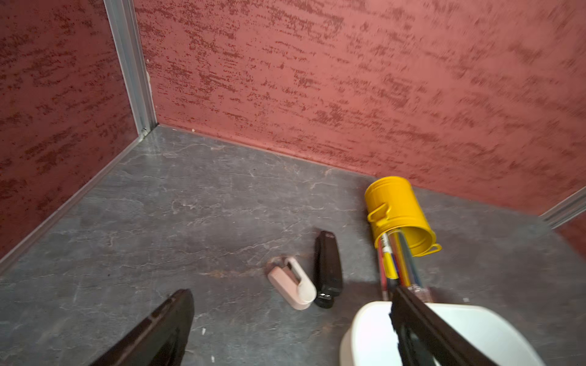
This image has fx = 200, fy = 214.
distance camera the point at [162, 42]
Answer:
16.5 in.
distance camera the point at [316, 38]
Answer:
15.7 in.
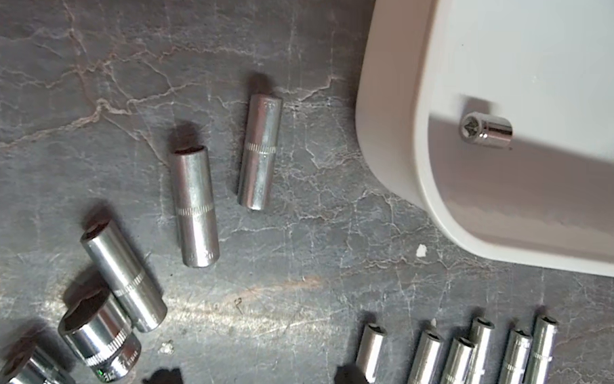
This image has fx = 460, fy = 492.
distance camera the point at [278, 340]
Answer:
9.6 in.
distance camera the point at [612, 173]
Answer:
12.3 in.
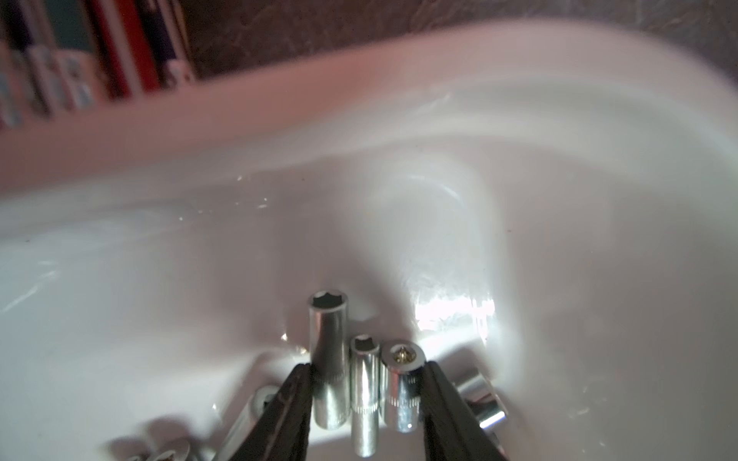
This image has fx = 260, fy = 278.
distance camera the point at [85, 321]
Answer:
3.7 in.
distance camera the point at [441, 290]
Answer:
4.0 in.
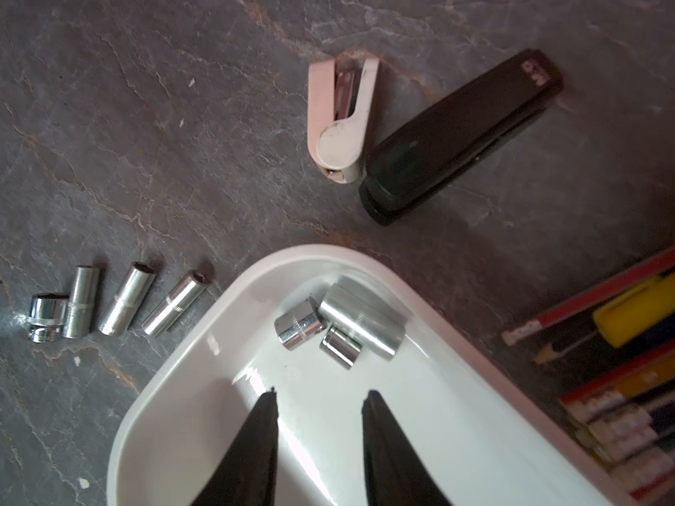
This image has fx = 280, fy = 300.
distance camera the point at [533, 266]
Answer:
6.5 in.
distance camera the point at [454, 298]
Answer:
6.7 in.
